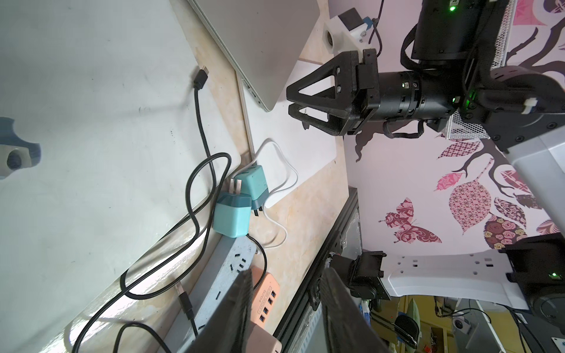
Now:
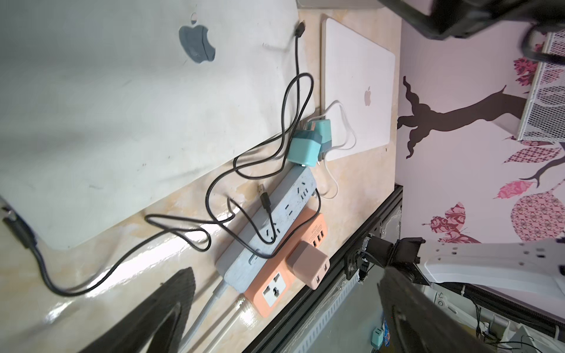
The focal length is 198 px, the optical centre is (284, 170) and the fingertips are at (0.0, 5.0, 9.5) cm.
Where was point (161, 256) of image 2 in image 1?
out of view
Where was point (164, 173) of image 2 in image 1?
out of view
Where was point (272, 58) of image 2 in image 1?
[159, 123]
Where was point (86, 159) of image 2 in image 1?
out of view
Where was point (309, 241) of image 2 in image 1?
[256, 318]
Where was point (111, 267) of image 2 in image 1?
out of view
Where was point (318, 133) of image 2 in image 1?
[245, 194]
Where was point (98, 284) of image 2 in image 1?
out of view
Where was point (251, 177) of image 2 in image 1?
[154, 291]
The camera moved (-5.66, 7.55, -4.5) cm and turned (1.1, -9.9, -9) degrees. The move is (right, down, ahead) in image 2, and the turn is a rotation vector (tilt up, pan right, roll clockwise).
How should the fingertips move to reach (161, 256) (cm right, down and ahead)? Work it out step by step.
In image 1: out of view, so can't triangulate
Depth ≈ 19.1 cm
Right of the camera ≈ -12.0 cm
Down from the camera ≈ 7.8 cm
From the fingertips = (right, down, depth) - fingertips = (-12.0, 7.8, 19.1) - (0.0, 5.0, 9.5) = (-12.0, 2.8, 9.6) cm
Would the fingertips close on that exact spot? no
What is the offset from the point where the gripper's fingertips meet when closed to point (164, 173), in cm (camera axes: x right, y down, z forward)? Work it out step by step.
In image 1: out of view, so can't triangulate
Depth ≈ 17.2 cm
Right of the camera = (x - centre x) * depth / focal length = (164 - 284) * 17.2 / 198 = -10.4 cm
Down from the camera = (y - centre y) * depth / focal length = (173 - 170) * 17.2 / 198 = 0.3 cm
From the fingertips = (right, down, depth) - fingertips = (-10.4, 0.3, 17.2) - (0.0, 5.0, 9.5) = (-10.4, -4.7, 7.7) cm
Would the fingertips close on that exact spot? no
